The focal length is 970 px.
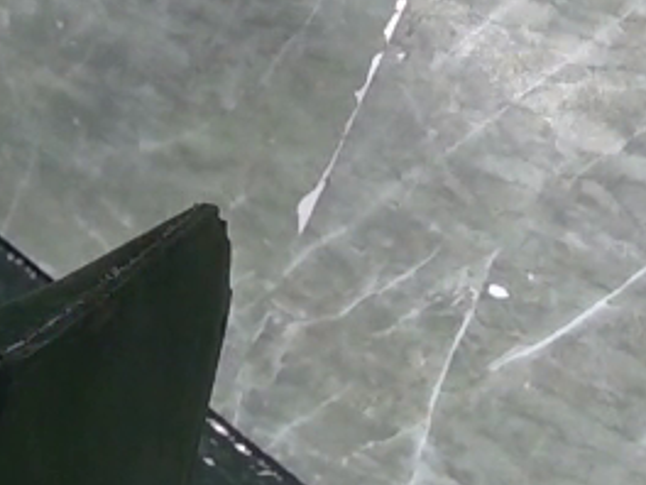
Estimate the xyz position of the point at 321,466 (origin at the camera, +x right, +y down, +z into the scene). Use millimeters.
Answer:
(1, 96, 439)

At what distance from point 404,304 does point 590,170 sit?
98 mm

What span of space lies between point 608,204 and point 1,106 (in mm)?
299

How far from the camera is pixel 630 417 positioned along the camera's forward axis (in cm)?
35.2

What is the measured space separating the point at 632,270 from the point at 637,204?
25 mm

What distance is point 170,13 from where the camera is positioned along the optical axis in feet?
1.363

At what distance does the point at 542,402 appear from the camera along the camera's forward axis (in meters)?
0.371

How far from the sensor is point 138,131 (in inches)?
17.43

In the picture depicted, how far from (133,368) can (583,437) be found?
0.281 meters

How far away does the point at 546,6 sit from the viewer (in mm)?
325

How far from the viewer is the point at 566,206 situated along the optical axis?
0.342 metres

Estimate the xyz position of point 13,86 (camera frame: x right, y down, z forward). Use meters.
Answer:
(-0.144, -0.075, 0.477)

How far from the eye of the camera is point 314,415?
0.433 meters

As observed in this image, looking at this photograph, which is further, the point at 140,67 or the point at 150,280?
the point at 140,67

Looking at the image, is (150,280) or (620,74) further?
(620,74)

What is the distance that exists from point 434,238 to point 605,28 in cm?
10.8

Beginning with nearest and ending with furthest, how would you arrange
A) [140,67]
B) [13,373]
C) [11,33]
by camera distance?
[13,373] → [140,67] → [11,33]

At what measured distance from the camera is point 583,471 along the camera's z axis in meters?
0.369

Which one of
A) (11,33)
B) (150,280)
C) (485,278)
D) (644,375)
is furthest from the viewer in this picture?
(11,33)

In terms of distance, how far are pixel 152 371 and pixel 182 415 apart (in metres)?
0.014

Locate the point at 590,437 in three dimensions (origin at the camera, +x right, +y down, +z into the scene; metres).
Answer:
(0.101, 0.073, 0.364)

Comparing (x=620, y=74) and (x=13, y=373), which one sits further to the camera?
(x=620, y=74)

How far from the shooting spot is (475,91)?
34.9cm
